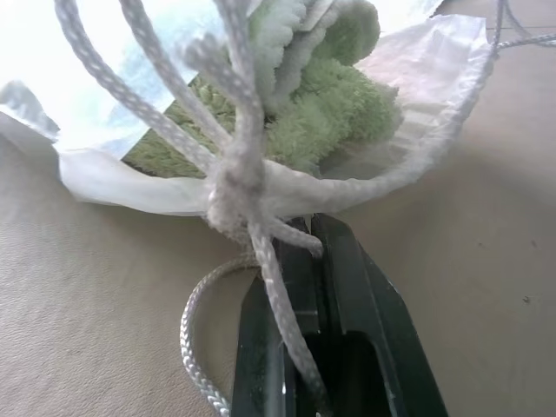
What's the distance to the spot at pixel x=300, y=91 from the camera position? Maybe 10.4 centimetres.
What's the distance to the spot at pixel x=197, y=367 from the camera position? Maybe 8.3 centimetres.
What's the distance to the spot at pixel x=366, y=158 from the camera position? Maybe 11.2 centimetres.
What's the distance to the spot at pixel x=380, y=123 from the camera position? Maybe 10.9 centimetres.
